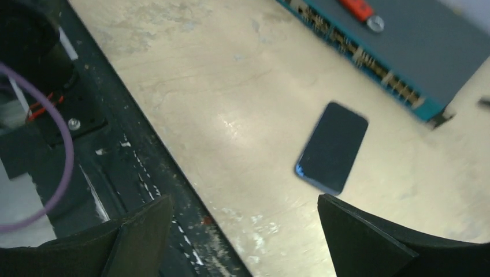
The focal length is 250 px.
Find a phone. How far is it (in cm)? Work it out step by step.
Pixel: (327, 158)
Opposite edges: (310, 136), (354, 159)
Apparent size = √((354 − 310)² + (159 − 136)²) = 50 px
Physical size ≈ 7.1 cm
Distance from the camera = focal length × physical size / apparent size = 250 × 7.1 / 50 = 35.5 cm
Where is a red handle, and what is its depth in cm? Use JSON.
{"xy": [359, 11], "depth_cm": 45.5}
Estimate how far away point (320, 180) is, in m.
0.34
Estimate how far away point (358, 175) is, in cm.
36.0
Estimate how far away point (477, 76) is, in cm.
51.2
